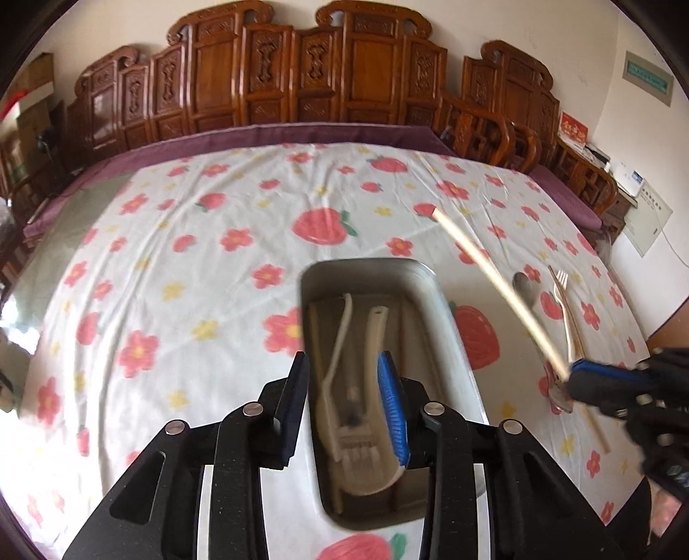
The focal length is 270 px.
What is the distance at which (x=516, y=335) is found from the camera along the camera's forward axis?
26.0cm

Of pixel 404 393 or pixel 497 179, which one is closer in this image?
pixel 404 393

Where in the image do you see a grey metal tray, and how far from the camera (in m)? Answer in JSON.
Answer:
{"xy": [448, 318], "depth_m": 0.205}

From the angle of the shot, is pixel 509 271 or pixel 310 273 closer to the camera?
pixel 310 273

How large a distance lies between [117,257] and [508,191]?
0.769 metres

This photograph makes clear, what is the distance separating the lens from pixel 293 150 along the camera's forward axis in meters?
0.498

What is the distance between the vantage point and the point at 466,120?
2.538 ft

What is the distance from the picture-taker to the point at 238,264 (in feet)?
0.956

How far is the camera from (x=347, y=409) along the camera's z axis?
202 millimetres

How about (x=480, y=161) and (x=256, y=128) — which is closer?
(x=480, y=161)

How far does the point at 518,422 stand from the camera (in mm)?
63

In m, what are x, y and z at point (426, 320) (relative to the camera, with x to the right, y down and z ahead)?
(0.080, 0.026, 0.248)

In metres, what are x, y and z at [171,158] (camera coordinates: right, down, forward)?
(-0.645, -0.503, 0.738)

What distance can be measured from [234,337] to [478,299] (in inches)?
10.68

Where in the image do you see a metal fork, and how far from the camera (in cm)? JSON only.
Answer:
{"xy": [351, 430], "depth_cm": 17.6}

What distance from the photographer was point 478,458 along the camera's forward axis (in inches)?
2.44

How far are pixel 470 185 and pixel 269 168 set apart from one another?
1.325 feet

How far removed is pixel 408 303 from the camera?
27.0 centimetres

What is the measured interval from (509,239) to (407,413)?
1.349 ft
